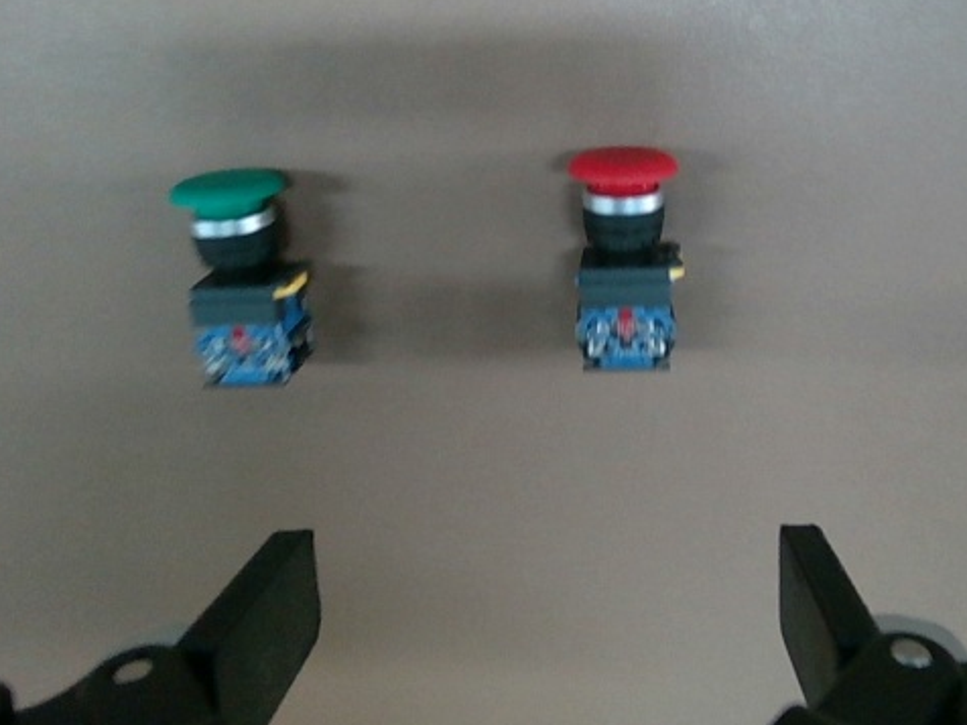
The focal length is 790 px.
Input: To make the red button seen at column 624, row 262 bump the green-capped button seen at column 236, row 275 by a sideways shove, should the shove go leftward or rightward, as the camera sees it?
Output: leftward
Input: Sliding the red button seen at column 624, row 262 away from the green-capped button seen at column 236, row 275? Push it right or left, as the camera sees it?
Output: right
